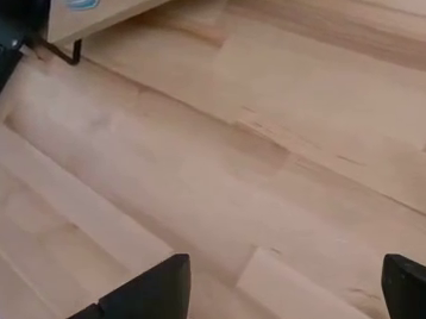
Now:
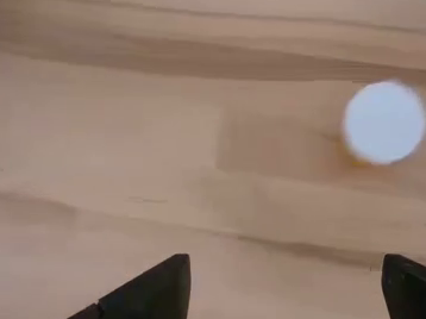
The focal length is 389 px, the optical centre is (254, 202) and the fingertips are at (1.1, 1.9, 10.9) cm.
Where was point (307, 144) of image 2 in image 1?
out of view
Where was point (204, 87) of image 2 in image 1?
out of view
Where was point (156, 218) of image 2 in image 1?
[353, 177]
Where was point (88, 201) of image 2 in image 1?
[302, 149]
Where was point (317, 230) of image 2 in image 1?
out of view
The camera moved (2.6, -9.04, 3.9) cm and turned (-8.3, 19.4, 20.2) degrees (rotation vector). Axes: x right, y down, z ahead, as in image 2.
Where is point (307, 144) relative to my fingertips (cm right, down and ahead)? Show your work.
Match in image 1: out of view, so can't triangulate
Estimated depth ~ 28.5 cm
Right of the camera = (x - centre x) * depth / focal length = (307 - 254) * 28.5 / 389 = 3.9 cm
Down from the camera = (y - centre y) * depth / focal length = (144 - 202) * 28.5 / 389 = -4.2 cm
Offset = (right, down, depth) - fingertips = (3.9, -4.2, 28.5) - (1.1, 1.9, 10.9) = (2.8, -6.1, 17.6) cm
If I closed now, would that point be between the fingertips? no
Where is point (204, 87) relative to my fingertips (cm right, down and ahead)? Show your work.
Match in image 1: out of view, so can't triangulate
Estimated depth ~ 29.3 cm
Right of the camera = (x - centre x) * depth / focal length = (204 - 254) * 29.3 / 389 = -3.8 cm
Down from the camera = (y - centre y) * depth / focal length = (87 - 202) * 29.3 / 389 = -8.7 cm
Offset = (right, down, depth) - fingertips = (-3.8, -8.7, 29.3) - (1.1, 1.9, 10.9) = (-4.9, -10.6, 18.4) cm
If I closed now, would that point be between the fingertips? no
